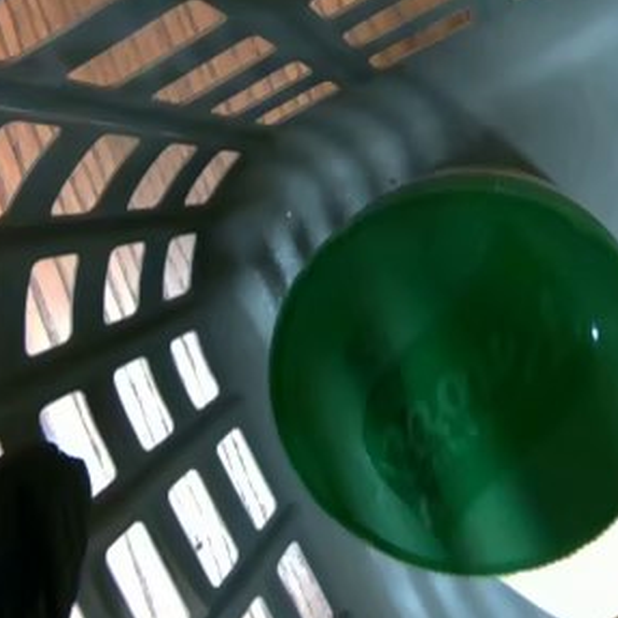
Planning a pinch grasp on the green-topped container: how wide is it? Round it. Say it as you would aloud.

Six centimetres

